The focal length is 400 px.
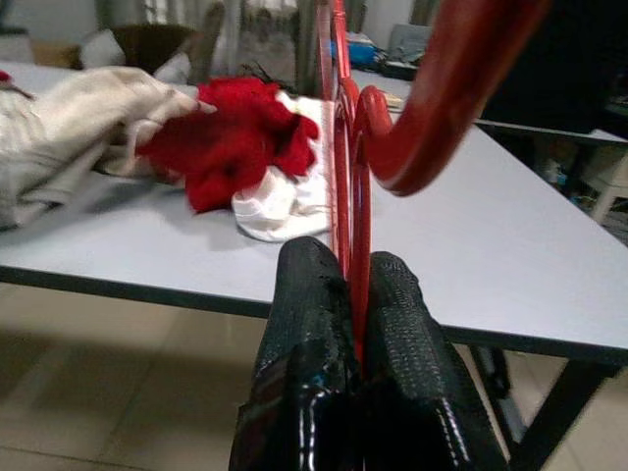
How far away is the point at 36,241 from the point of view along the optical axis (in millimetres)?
318

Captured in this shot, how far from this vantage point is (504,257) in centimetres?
38.3

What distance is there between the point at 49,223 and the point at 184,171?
123 millimetres

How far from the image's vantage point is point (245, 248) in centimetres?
34.5

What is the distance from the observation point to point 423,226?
41.9 centimetres

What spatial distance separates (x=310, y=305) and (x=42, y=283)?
305 mm

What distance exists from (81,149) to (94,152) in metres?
0.016

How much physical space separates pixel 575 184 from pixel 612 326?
80.3 centimetres

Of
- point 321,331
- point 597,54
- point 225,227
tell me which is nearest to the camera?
point 321,331

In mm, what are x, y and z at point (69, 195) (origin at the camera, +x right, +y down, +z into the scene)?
(-230, -35, 374)

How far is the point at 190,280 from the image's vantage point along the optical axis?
0.991ft

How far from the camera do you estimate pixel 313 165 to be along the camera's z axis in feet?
1.486

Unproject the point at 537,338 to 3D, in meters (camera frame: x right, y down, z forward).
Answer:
(0.168, 0.078, 0.293)

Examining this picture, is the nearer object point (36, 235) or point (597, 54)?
point (36, 235)

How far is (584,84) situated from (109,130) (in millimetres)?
949

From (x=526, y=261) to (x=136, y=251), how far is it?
0.357 metres

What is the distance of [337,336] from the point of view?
61mm

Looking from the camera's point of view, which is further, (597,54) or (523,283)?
(597,54)

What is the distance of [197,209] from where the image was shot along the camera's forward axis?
382mm

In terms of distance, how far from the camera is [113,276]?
0.971ft

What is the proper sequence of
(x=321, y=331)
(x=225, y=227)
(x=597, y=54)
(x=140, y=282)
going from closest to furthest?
1. (x=321, y=331)
2. (x=140, y=282)
3. (x=225, y=227)
4. (x=597, y=54)

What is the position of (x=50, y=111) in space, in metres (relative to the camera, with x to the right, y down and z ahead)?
(-0.289, -0.134, 0.435)

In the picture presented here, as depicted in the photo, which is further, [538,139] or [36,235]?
[538,139]
